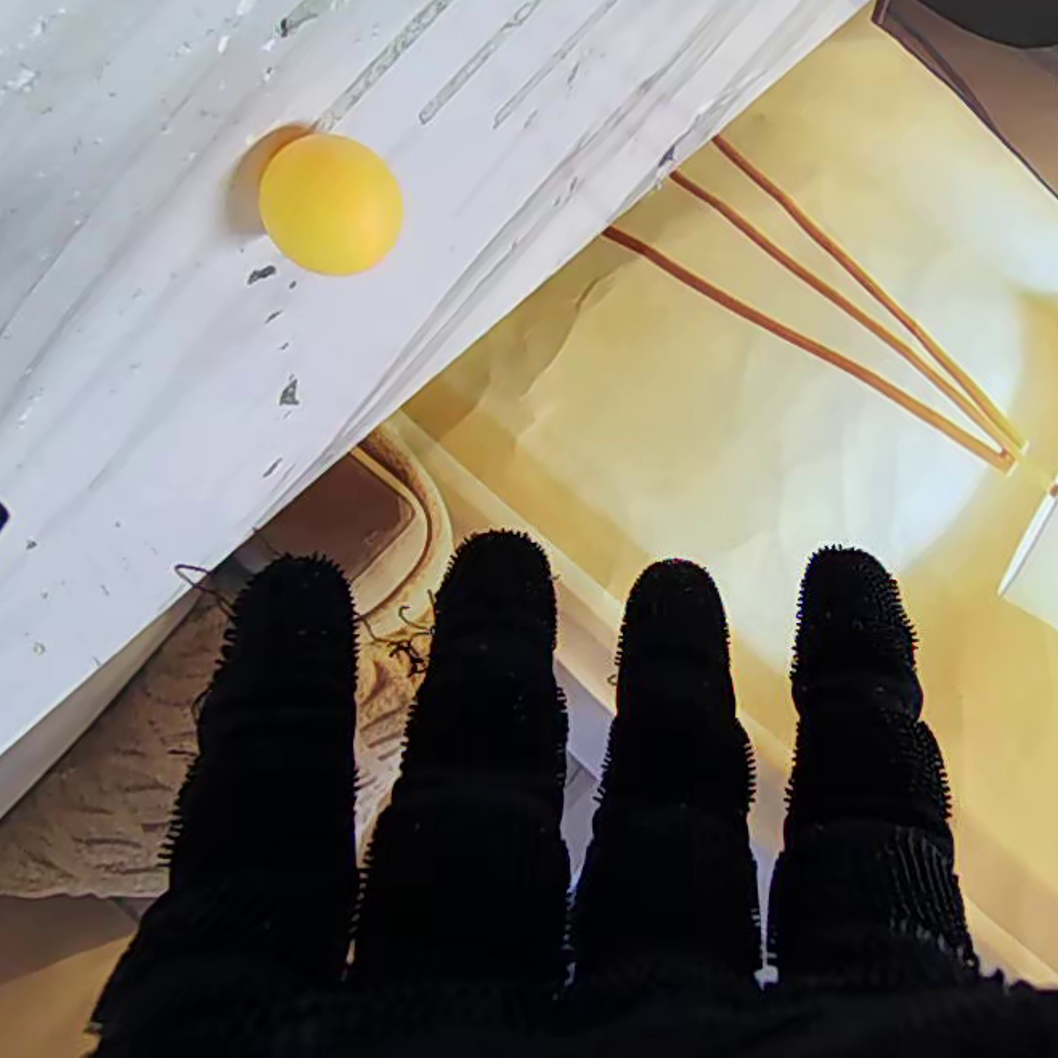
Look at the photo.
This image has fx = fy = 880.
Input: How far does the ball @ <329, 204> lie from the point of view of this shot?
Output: 245 mm.
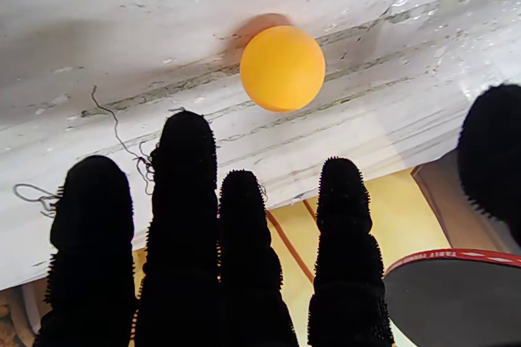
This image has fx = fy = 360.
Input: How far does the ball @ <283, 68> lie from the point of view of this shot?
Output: 154 mm.
